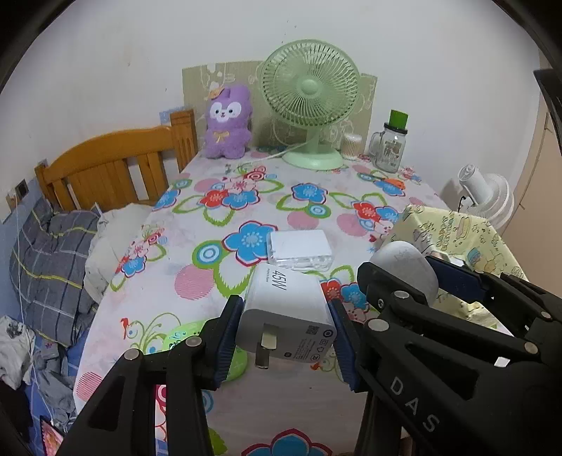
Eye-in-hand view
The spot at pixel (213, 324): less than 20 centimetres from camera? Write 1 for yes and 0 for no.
1
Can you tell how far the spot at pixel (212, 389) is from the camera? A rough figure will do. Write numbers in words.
six centimetres
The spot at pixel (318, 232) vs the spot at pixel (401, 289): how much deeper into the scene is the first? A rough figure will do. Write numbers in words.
twenty-one centimetres
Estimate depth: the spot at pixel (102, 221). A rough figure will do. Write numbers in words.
fifty centimetres
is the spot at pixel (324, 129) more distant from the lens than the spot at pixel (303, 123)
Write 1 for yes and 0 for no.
1
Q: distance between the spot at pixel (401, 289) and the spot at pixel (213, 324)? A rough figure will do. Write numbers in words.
nine centimetres
